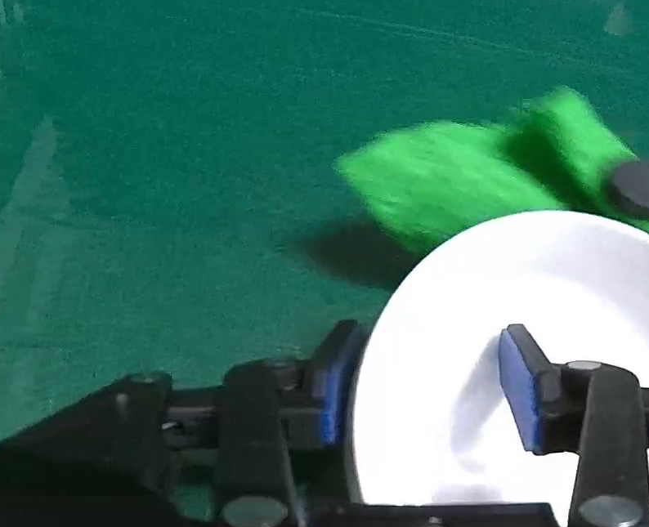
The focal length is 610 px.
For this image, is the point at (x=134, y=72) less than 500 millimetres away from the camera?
yes
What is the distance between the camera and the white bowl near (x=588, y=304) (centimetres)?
That's 14.8 centimetres.
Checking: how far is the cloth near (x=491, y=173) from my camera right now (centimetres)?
It's 15.6 centimetres away.
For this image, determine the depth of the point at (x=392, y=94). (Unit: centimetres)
Roughly 22.7 centimetres.
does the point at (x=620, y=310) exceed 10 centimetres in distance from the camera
yes
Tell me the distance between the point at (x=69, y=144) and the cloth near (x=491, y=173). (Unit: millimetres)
roughly 139 millimetres
